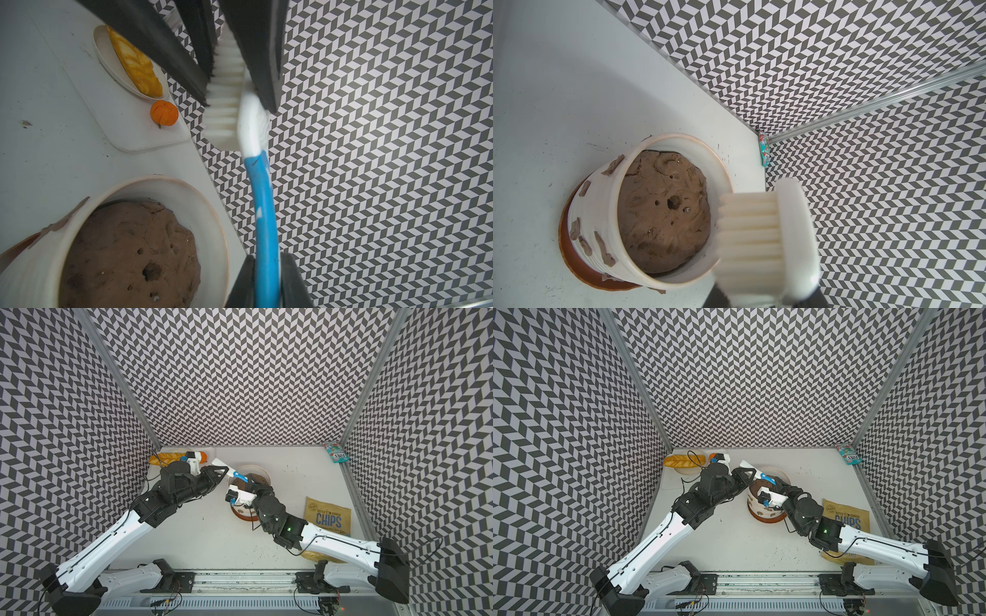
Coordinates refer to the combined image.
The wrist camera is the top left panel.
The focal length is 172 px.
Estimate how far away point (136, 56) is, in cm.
45.9
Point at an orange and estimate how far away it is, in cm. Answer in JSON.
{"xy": [164, 114], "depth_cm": 47.6}
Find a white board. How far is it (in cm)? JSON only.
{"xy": [149, 133], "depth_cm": 45.8}
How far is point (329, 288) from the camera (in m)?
0.573
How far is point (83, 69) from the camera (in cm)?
37.6
